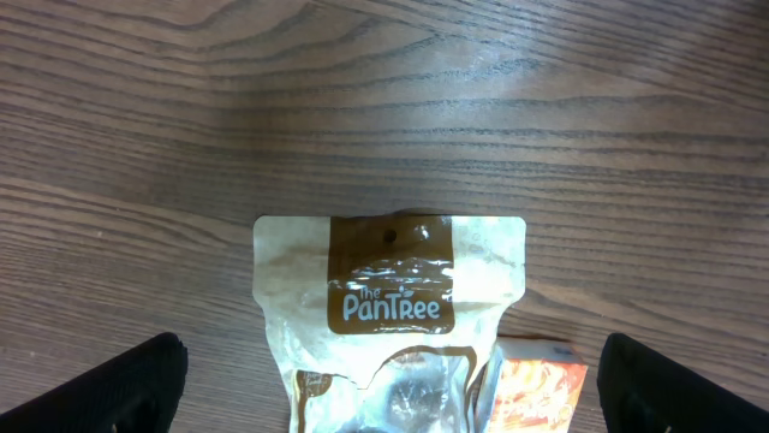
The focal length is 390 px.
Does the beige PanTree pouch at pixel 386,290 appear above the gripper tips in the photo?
Yep.

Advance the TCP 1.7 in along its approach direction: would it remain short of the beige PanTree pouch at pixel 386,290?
Yep.

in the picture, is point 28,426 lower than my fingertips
Yep.

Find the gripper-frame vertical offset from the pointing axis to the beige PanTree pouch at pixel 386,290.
Down 2.2 in.

